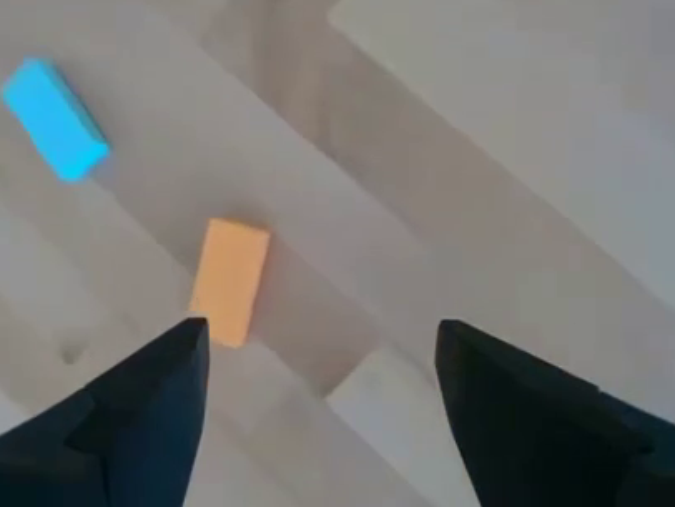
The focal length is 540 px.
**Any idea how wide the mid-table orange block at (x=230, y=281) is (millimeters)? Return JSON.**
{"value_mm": 33}

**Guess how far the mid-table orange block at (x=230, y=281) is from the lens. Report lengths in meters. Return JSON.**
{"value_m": 0.273}

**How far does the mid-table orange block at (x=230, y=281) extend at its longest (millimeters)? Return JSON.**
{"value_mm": 62}

